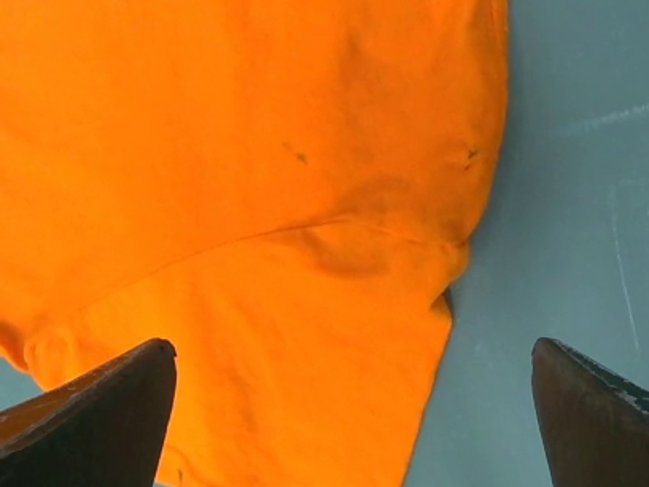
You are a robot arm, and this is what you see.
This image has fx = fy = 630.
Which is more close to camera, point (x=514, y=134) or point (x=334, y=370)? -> Point (x=514, y=134)
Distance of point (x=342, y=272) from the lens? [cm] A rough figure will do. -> About 24 cm
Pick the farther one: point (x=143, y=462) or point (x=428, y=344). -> Point (x=428, y=344)
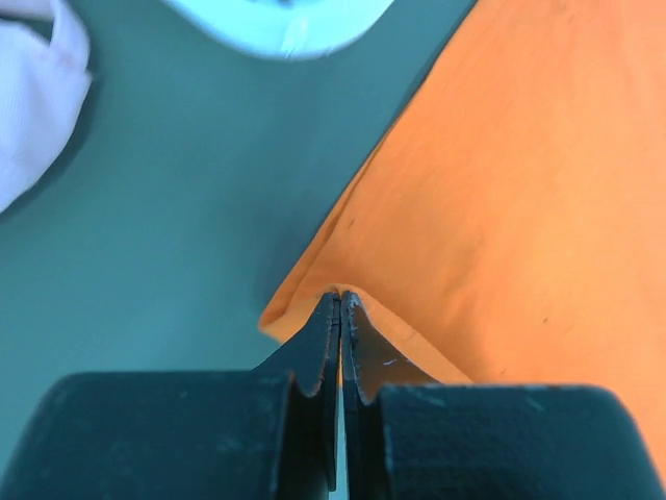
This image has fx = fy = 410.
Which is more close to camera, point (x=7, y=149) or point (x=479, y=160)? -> Point (x=7, y=149)
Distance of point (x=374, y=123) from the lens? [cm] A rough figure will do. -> About 23 cm
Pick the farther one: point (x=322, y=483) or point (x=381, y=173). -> Point (x=381, y=173)
